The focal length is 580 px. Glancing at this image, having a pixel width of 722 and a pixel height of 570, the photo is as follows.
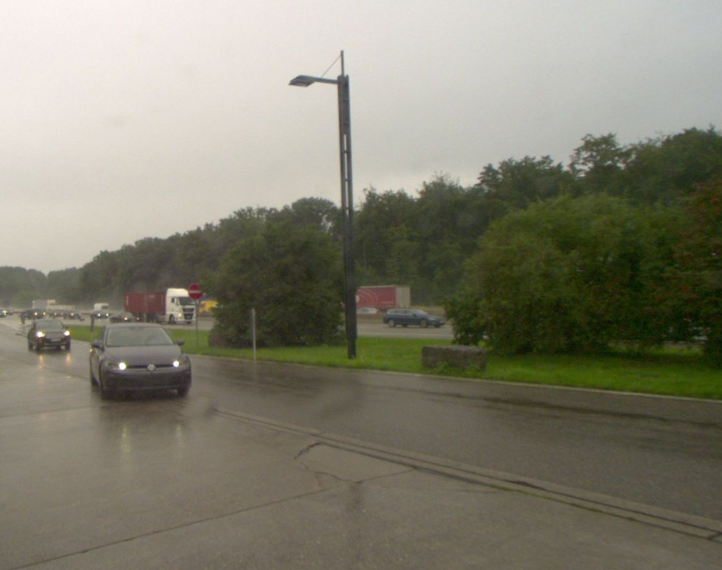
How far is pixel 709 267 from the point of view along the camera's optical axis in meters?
14.5

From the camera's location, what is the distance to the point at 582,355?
17.2m

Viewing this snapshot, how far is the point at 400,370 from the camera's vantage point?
15544mm

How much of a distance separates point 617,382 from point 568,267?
333 cm

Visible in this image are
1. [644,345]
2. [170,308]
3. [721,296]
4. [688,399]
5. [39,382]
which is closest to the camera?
[688,399]

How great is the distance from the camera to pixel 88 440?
715cm

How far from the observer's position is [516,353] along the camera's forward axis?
17.3 m

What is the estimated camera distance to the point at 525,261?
17.0m

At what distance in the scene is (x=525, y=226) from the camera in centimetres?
1708

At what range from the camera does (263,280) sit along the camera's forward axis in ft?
77.5

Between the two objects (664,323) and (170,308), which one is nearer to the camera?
(664,323)

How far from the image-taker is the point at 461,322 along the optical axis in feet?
57.1

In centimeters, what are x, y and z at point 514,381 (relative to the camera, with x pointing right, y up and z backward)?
(278, -199, -1313)

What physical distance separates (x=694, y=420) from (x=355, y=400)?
15.1 ft

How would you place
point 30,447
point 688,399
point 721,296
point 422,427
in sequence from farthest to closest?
point 721,296
point 688,399
point 422,427
point 30,447

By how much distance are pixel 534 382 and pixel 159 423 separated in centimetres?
760

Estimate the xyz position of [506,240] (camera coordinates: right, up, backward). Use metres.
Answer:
(3.32, 1.09, -17.01)

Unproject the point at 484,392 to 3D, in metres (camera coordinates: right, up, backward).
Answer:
(2.05, -2.06, -12.09)

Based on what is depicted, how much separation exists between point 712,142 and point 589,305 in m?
94.6

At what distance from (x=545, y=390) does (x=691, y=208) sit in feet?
21.3

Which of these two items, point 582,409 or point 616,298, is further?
point 616,298

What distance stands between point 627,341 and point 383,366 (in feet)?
18.0

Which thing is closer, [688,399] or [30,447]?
[30,447]
